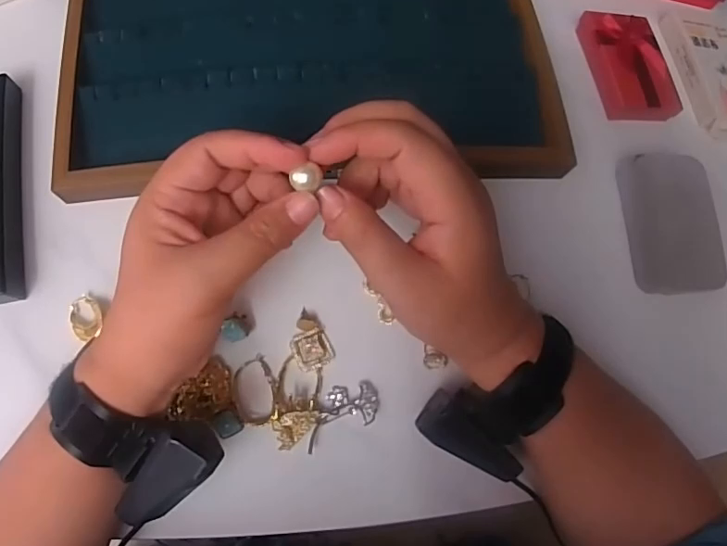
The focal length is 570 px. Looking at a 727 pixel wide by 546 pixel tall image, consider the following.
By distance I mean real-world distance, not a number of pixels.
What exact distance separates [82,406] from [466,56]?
0.34 metres

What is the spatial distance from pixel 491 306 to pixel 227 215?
14.3 cm

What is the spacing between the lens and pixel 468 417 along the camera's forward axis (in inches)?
12.61

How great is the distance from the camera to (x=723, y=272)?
367 mm

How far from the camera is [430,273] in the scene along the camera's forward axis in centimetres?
26.4

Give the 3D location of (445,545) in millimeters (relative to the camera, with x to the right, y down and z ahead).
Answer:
(77, 222, 434)

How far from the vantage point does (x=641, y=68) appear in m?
0.40

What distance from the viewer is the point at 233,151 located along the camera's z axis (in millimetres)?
255

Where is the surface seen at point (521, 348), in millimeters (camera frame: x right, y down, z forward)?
(85, 38, 293)

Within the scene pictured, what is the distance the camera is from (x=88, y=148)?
346 mm

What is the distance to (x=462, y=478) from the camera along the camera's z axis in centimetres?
35.5

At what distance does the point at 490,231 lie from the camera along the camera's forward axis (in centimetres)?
27.6

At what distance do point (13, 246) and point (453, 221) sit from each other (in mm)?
290

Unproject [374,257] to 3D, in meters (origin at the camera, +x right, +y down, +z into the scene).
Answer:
(0.005, -0.007, 0.263)

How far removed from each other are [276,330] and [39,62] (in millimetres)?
290

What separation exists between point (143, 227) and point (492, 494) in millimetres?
284

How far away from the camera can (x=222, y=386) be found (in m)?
0.34
